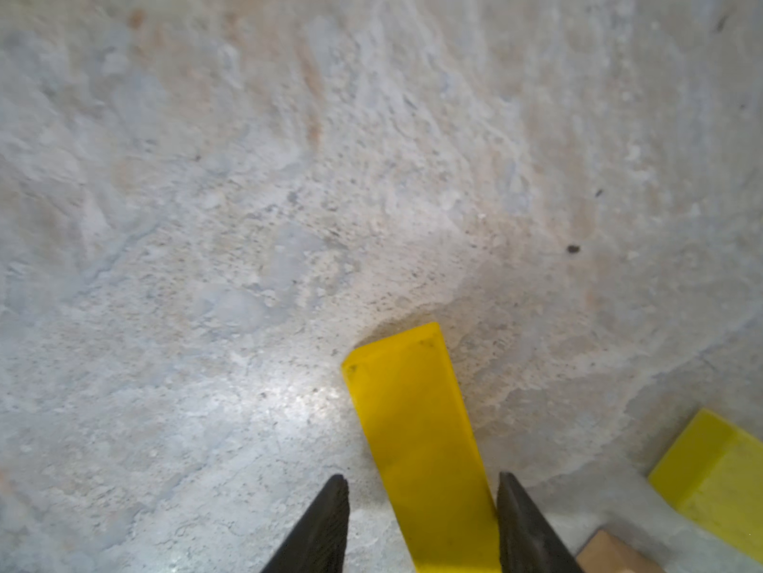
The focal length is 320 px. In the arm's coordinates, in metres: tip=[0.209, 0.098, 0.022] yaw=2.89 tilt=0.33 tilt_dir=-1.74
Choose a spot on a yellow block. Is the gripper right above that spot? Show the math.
Yellow block: at (426, 397)
Where the gripper would land: (419, 488)
Gap right in the picture: about 0.002 m
Gap up in the picture: about 0.026 m
Picture right, in the arm's axes = (cos(yaw), sin(yaw)) = (cos(2.89), sin(2.89)) = (-0.969, 0.249)
Picture up, in the arm's axes = (-sin(yaw), cos(yaw)) = (-0.249, -0.969)
Move = gap right * picture right + gap up * picture up = 0.002 * (-0.969, 0.249) + 0.026 * (-0.249, -0.969) = (-0.008, -0.025) m
Target = tip + move = (0.209, 0.098) + (-0.008, -0.025) = (0.201, 0.073) m
Distance to move = sqrt((-0.008)^2 + (-0.025)^2) = 0.026 m
Lined up (within 0.02 m)? 0.026 >= 0.02, so no
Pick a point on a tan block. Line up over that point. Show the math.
Tan block: at (611, 555)
Where the gripper would land: (419, 488)
Gap right in the picture: about 0.063 m
Gap up in the picture: about -0.026 m
Picture right, in the arm's axes = (cos(yaw), sin(yaw)) = (cos(2.89), sin(2.89)) = (-0.969, 0.249)
Picture up, in the arm's axes = (-sin(yaw), cos(yaw)) = (-0.249, -0.969)
Move = gap right * picture right + gap up * picture up = 0.063 * (-0.969, 0.249) + (-0.026) * (-0.249, -0.969) = (-0.055, 0.041) m
Target = tip + move = (0.209, 0.098) + (-0.055, 0.041) = (0.154, 0.139) m
Distance to move = sqrt((-0.055)^2 + 0.041^2) = 0.069 m
Lined up before moving (within 0.02 m)? 0.069 >= 0.02, so no
